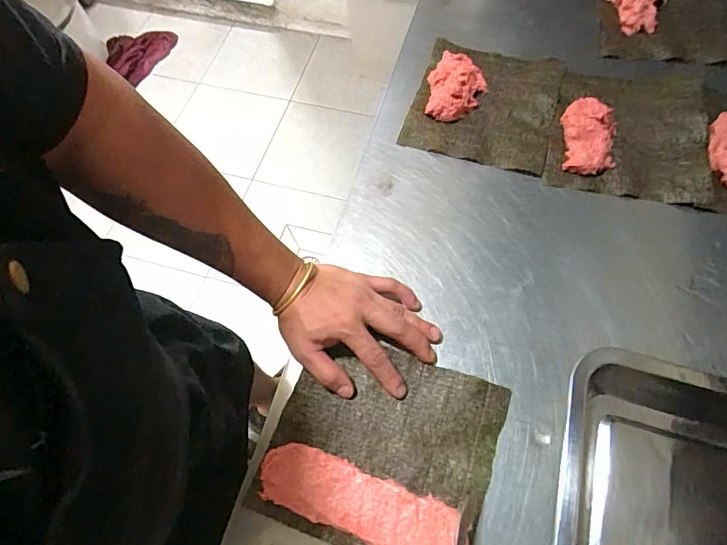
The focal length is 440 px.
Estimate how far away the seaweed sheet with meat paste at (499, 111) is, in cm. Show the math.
Opposite edges: (417, 89), (553, 118)
Actual span: about 18.7 cm
Span in the image = sqrt((553 - 417)^2 + (118 - 89)^2) = 139 px
Depth = focal length * actual span / span in the image = 440 * 18.7 / 139 = 59.2 cm
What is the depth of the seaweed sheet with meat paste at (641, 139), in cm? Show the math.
Opposite edges: (542, 176), (713, 176)
Actual span: about 21.7 cm
Span in the image = 713 - 542 = 171 px
Depth = focal length * actual span / span in the image = 440 * 21.7 / 171 = 55.8 cm
